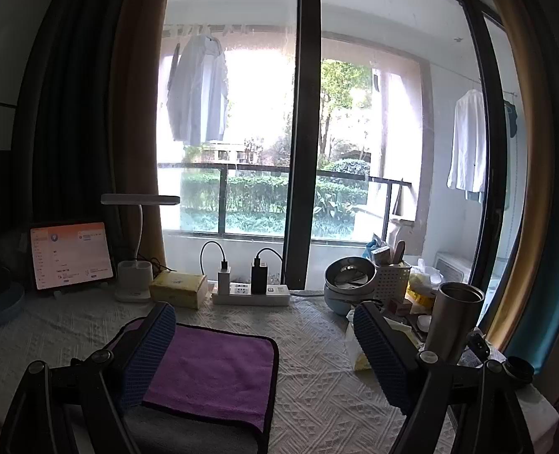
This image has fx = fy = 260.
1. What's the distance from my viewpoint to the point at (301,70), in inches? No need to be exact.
Estimated at 26 inches.
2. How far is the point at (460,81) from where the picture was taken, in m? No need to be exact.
The camera is 0.88 meters from the point at (460,81).
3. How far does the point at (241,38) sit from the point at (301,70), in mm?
About 236 millimeters, straight-line.
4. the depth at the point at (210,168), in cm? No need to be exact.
76 centimeters, roughly.
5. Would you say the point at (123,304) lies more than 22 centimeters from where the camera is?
yes
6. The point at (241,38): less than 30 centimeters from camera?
no
